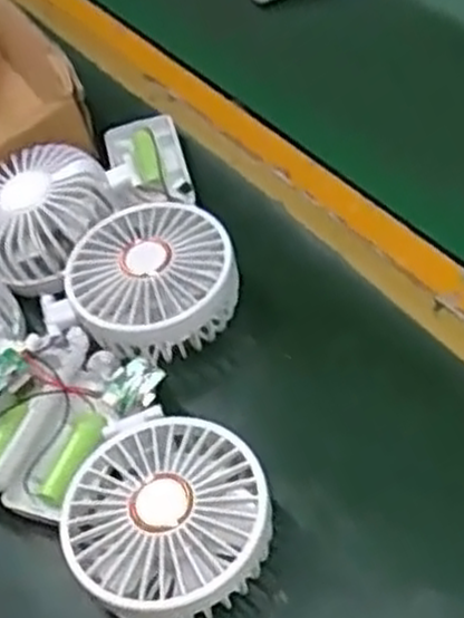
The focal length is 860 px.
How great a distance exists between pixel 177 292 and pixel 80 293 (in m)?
0.050

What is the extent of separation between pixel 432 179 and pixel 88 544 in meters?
0.391

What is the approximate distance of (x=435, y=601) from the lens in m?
0.358

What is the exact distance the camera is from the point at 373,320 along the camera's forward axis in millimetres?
459

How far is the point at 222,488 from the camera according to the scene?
36.9cm

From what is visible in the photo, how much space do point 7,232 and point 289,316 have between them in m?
0.163

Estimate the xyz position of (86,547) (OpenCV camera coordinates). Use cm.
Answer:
(-5.9, 9.8, 35.8)

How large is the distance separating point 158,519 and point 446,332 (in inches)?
7.19

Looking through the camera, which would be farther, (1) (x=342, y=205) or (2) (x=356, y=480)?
(1) (x=342, y=205)

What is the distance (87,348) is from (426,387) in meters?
0.176

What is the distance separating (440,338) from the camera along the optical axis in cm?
44.3

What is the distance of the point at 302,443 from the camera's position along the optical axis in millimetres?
417

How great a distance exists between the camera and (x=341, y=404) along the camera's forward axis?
1.405ft

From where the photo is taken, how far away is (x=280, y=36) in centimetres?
71.0

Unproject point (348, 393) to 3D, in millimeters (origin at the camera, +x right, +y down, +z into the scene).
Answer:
(59, 43, 432)

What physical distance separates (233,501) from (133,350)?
0.355 feet

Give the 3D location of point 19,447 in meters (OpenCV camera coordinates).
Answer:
(-0.100, 0.066, 0.418)

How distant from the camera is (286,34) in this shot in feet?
2.321

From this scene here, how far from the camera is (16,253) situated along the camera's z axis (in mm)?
490
